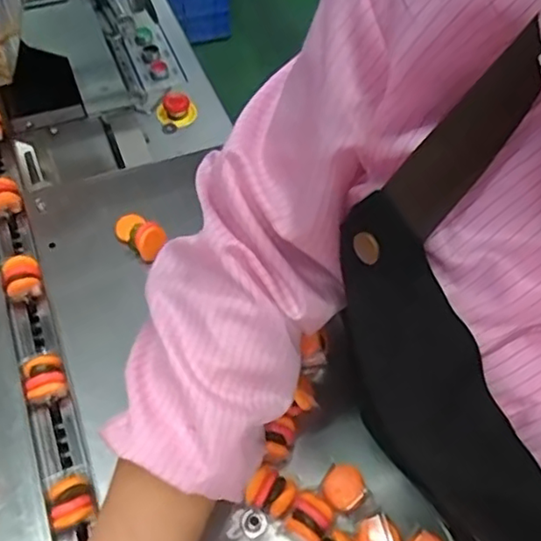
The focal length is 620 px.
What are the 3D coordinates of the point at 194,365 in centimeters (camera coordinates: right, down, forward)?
(-4.3, 5.4, 34.8)

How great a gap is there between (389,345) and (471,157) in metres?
0.098

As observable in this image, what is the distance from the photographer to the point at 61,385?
0.488 meters

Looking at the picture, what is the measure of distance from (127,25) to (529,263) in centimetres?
93.2

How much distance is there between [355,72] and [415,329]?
117mm

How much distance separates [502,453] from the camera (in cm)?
24.9

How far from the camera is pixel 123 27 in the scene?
102.0 cm

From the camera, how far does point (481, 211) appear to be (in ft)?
0.838

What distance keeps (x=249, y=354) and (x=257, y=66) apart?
201.4 centimetres

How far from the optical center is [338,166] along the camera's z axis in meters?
0.291

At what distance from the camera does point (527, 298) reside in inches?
9.72

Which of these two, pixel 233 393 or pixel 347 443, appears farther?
pixel 347 443

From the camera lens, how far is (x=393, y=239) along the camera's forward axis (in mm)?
269

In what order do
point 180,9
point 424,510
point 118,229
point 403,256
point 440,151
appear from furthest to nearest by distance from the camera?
point 180,9 → point 118,229 → point 424,510 → point 403,256 → point 440,151

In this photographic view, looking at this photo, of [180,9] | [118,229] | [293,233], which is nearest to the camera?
[293,233]

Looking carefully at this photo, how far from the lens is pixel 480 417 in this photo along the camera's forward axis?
252mm

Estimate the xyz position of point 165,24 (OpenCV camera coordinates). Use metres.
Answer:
(-0.162, -0.377, 0.951)

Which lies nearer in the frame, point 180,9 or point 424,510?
point 424,510

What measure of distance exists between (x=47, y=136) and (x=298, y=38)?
6.185 feet

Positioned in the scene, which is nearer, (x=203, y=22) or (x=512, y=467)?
(x=512, y=467)

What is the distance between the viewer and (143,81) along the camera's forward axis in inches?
37.75

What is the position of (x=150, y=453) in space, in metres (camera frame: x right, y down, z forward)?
(-0.064, 0.097, 0.328)

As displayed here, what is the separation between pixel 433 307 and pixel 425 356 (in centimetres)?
2.5
